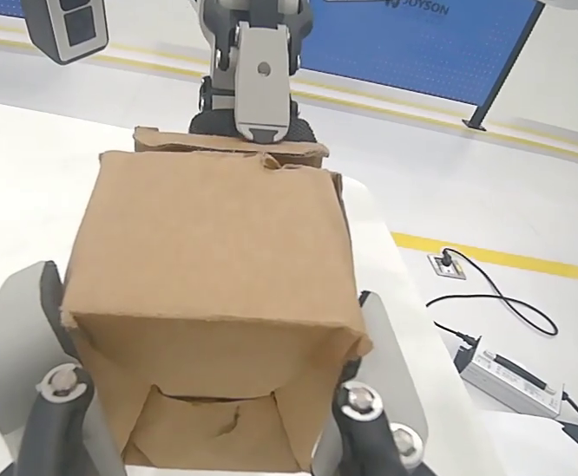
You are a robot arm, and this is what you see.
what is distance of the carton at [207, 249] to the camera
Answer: roughly 10.4 cm
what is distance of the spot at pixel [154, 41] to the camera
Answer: roughly 279.6 cm
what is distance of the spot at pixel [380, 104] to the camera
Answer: roughly 317.0 cm
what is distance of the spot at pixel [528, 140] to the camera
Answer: roughly 327.1 cm
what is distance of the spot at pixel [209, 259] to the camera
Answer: roughly 10.1 cm
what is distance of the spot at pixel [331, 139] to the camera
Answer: roughly 254.5 cm
